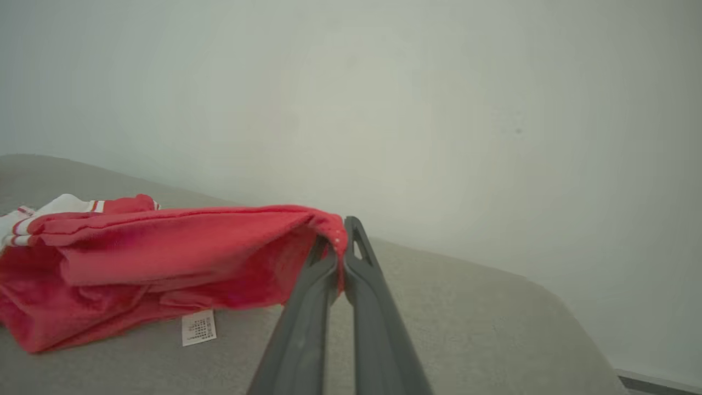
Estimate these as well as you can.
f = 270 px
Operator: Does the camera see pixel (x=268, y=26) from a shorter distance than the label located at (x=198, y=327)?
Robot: no
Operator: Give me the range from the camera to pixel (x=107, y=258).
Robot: Pixel (x=107, y=258) sits about 6.9in away.
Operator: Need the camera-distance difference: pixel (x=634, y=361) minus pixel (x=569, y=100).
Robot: 5.9in.
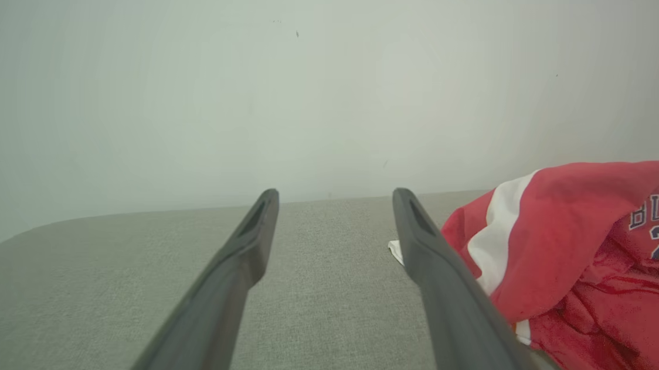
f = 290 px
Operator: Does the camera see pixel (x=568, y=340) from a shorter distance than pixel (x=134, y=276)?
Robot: yes
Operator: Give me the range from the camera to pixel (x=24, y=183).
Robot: Pixel (x=24, y=183) sits about 19.3in away.
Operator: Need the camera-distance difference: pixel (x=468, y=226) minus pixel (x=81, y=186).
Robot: -9.1in.
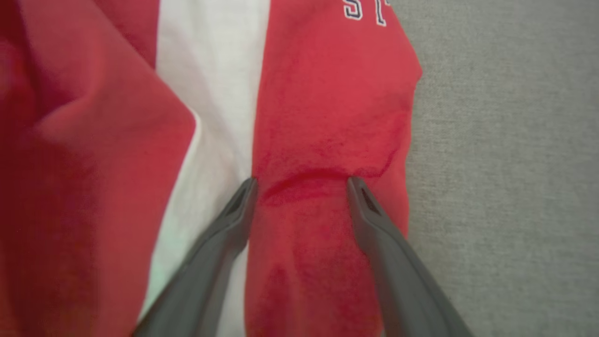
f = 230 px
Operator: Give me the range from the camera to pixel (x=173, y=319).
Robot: Pixel (x=173, y=319) sits about 2.2in away.
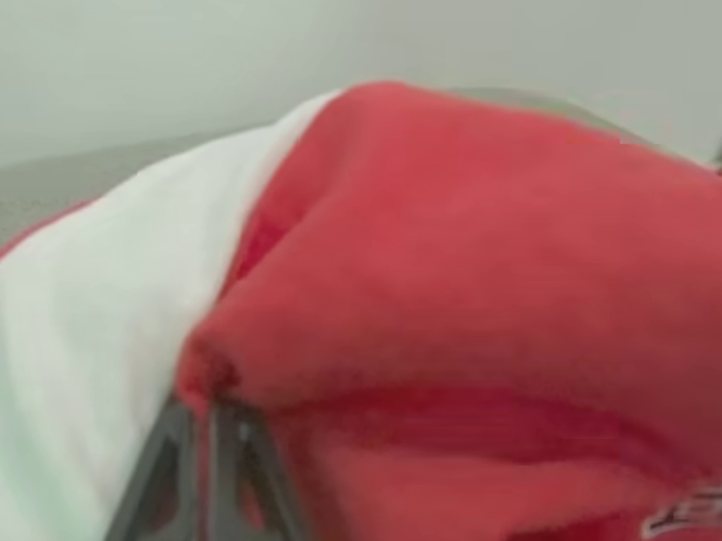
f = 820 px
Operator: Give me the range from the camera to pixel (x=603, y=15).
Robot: Pixel (x=603, y=15) sits about 35.6in away.
